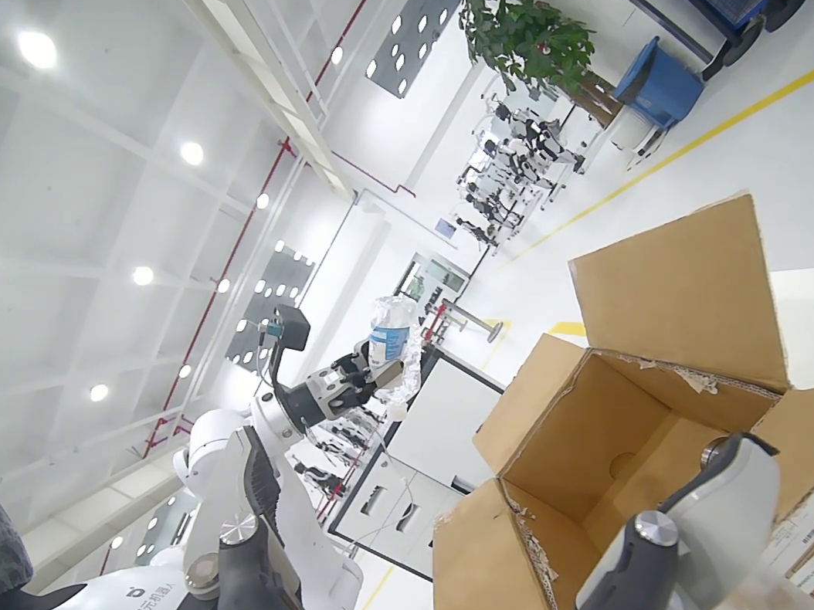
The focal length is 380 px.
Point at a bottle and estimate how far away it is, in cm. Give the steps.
Position in the image: (395, 337)
Endpoints: (369, 358), (419, 358)
Span in pixels = 419 − 369 = 50 px
Physical span ≈ 7.1 cm
Distance from the camera = focal length × physical span ÷ span in pixels = 380 × 7.1 ÷ 50 = 54.0 cm
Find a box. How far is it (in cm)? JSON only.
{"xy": [598, 433], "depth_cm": 53.3}
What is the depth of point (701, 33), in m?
2.68
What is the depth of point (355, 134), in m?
4.66
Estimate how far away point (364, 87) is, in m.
4.53
